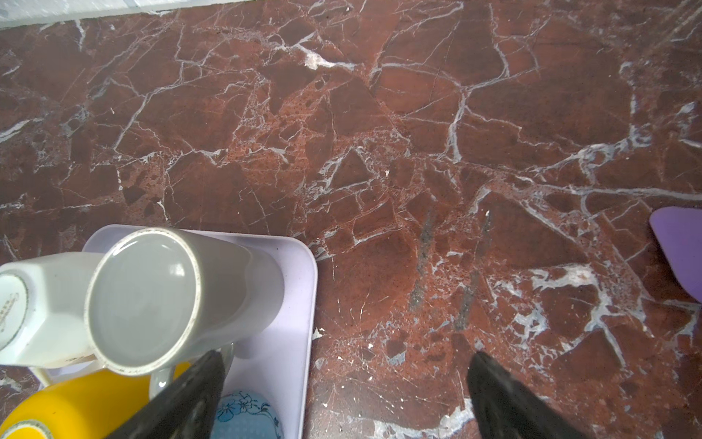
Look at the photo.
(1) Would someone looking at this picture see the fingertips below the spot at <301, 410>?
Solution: No.
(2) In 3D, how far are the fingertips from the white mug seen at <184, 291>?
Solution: Around 9.8 cm to the white mug seen at <184, 291>.
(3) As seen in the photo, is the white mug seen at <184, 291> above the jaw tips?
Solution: Yes.
